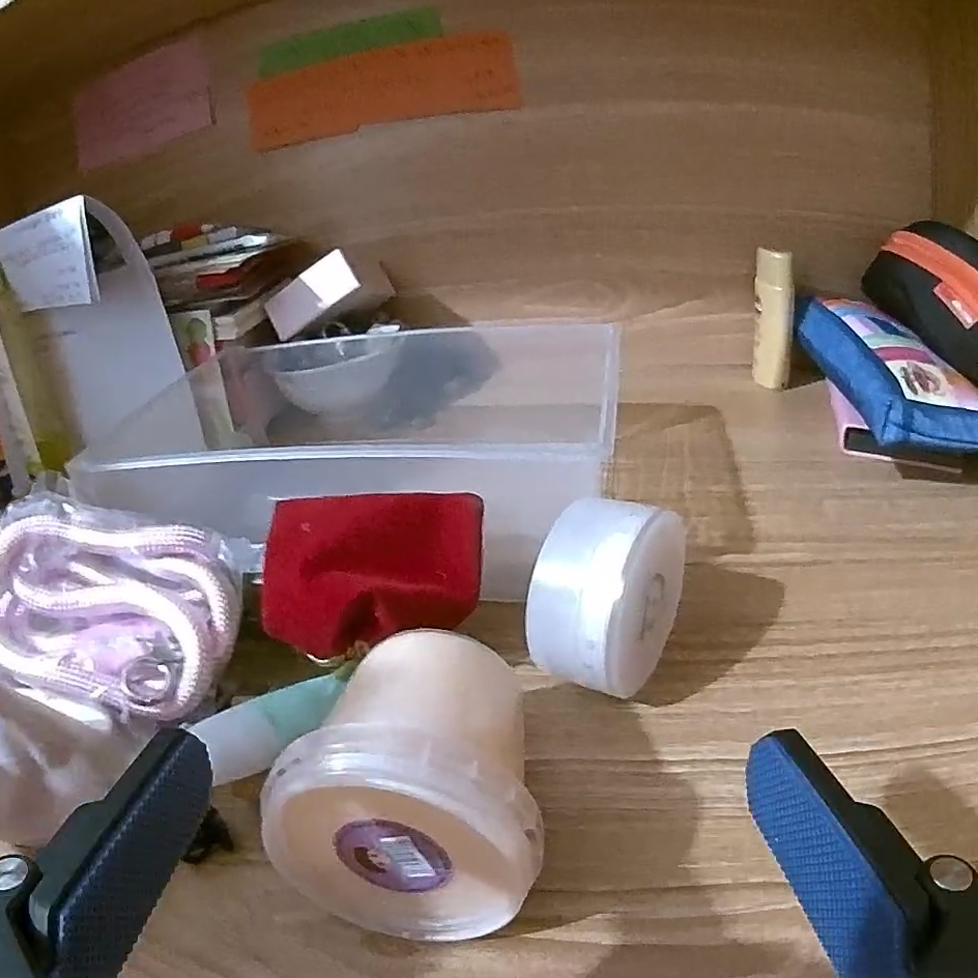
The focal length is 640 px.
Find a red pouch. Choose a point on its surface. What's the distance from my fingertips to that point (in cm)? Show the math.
Where the fingertips would meet: pixel (481, 735), depth ≈ 12.9 cm
Red pouch: pixel (356, 568), depth ≈ 21.3 cm
Ahead = object depth − fingertip depth = 21.3 − 12.9 = 8.4 cm
Right of the fingertips ≈ -4.1 cm
Down from the fingertips ≈ -3.3 cm
Straight-line distance = √(ahead² + right² + down²) = √(8.4² + (-4.1)² + (-3.3)²) = 9.9 cm
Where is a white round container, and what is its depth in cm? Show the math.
Location: (603, 596)
Opposite edges: (582, 685), (627, 502)
Apparent span = √((627 − 582)² + (685 − 502)²) = 188 px
Actual span ≈ 5.9 cm
Distance from the camera = focal length × actual span ÷ apparent span = 640 × 5.9 ÷ 188 = 20.1 cm
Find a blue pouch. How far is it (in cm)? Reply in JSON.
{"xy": [902, 391], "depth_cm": 27.3}
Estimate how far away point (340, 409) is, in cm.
41.4
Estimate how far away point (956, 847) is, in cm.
14.0
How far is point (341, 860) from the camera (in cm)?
14.0
